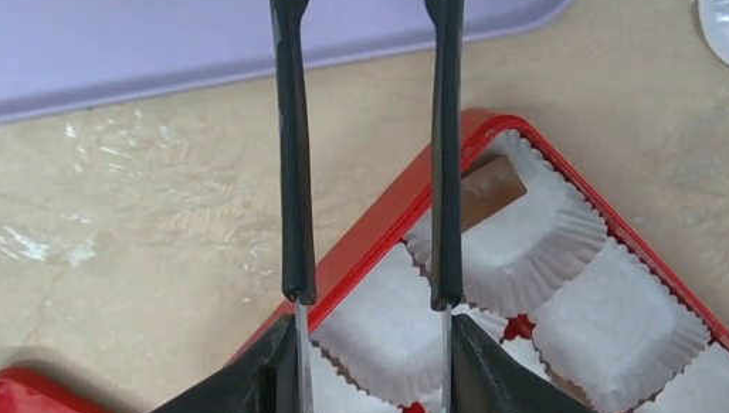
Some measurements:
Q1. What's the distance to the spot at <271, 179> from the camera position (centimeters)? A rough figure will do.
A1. around 28 cm

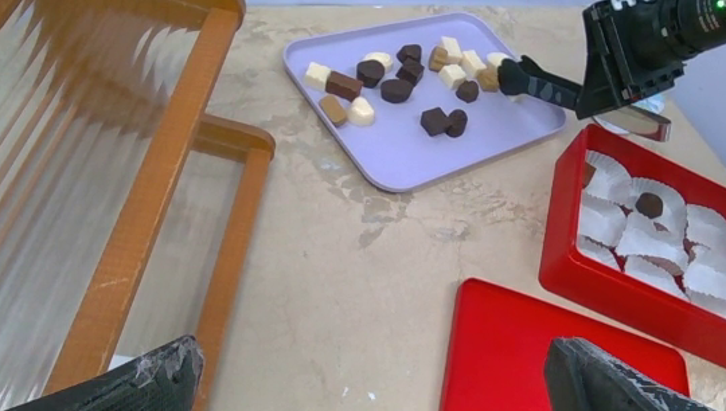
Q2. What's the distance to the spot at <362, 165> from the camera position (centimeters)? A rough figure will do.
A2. around 58 cm

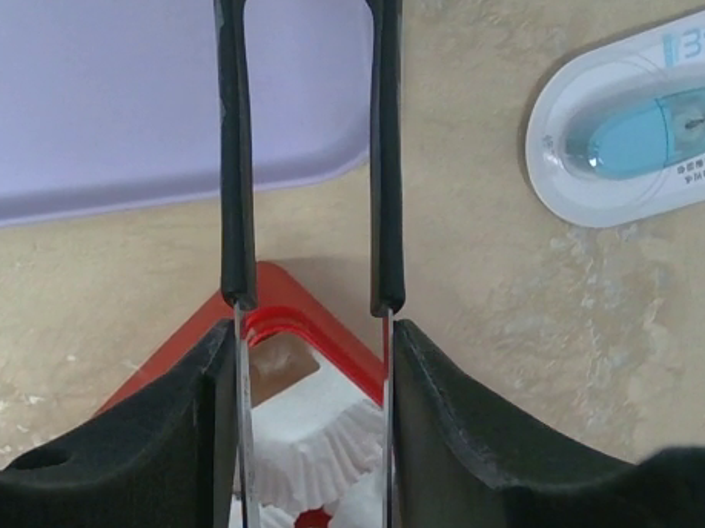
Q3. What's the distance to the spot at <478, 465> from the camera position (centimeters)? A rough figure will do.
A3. around 7 cm

